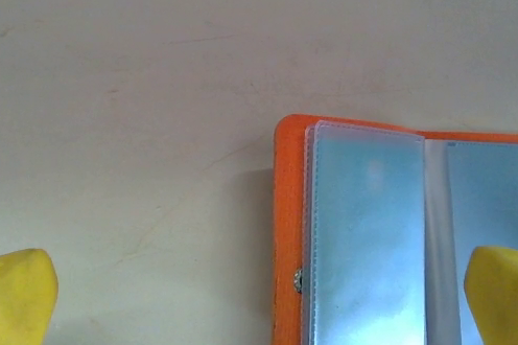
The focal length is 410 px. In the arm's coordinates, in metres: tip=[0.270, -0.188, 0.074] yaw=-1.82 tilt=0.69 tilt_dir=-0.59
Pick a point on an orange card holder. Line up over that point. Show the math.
Orange card holder: at (285, 211)
Where the gripper would land: (217, 243)
Error right in the image: about 0.015 m
Error up in the image: about 0.012 m
Image right, in the arm's axes = (cos(yaw), sin(yaw)) = (cos(-1.82), sin(-1.82)) = (-0.247, -0.969)
Image up, in the arm's axes = (-sin(yaw), cos(yaw)) = (0.969, -0.247)
Move = error right * image right + error up * image up = 0.015 * (-0.247, -0.969) + 0.012 * (0.969, -0.247) = (0.008, -0.017) m
Target = tip + move = (0.270, -0.188) + (0.008, -0.017) = (0.278, -0.205) m
Length of the move = sqrt(0.008^2 + (-0.017)^2) = 0.019 m
Lined up before moving (within 0.02 m)? 0.019 < 0.02, so yes
